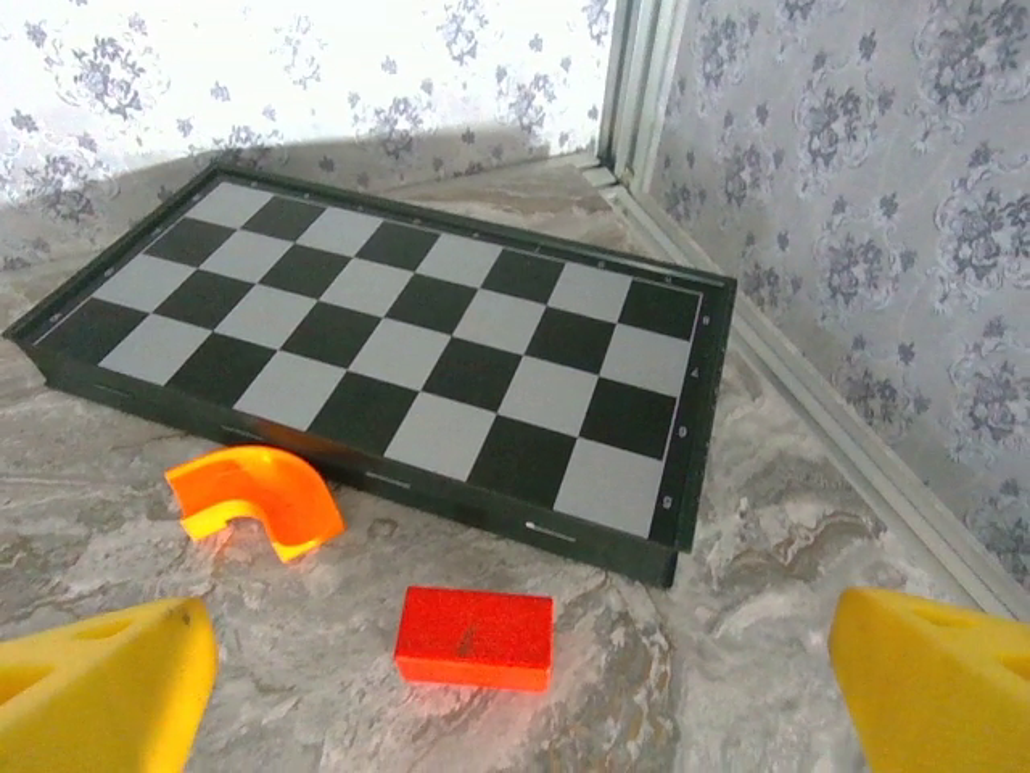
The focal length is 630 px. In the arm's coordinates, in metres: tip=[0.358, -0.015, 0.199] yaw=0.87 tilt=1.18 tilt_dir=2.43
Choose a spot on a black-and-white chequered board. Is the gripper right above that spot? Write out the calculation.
Black-and-white chequered board: pixel (403, 322)
Going straight down, the gripper lands: below the picture
Offset right in the picture ≈ -0.060 m
Offset up in the picture ≈ 0.215 m
Picture right, in the arm's axes = (cos(yaw), sin(yaw)) = (cos(0.87), sin(0.87)) = (0.645, 0.764)
Picture up, in the arm's axes = (-sin(yaw), cos(yaw)) = (-0.764, 0.645)
Move = offset right × picture right + offset up × picture up = -0.060 × (0.645, 0.764) + 0.215 × (-0.764, 0.645) = (-0.203, 0.093) m
Goal = tip + move = (0.358, -0.015) + (-0.203, 0.093) = (0.155, 0.078) m
Distance to move = √((-0.203)² + 0.093²) = 0.223 m
Lined up (within 0.02 m)? 0.223 ≥ 0.02, so no
